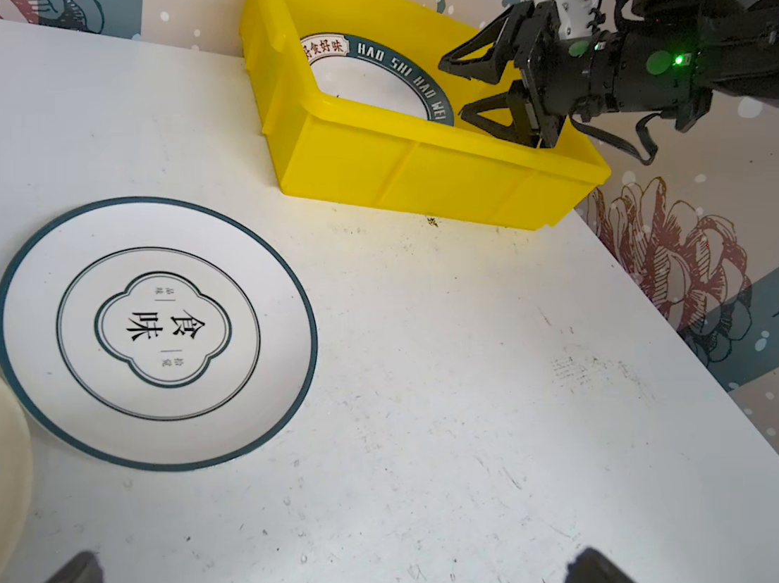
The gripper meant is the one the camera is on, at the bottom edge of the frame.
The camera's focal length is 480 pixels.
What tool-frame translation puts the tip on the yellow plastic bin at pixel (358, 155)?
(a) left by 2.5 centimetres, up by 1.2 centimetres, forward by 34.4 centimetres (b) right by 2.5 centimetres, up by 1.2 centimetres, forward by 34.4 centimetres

b

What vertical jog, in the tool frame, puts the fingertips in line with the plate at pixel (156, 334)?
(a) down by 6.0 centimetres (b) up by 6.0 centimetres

a

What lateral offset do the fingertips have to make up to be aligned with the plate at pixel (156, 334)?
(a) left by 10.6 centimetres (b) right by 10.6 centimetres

a

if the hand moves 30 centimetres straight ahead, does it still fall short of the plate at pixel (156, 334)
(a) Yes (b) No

b

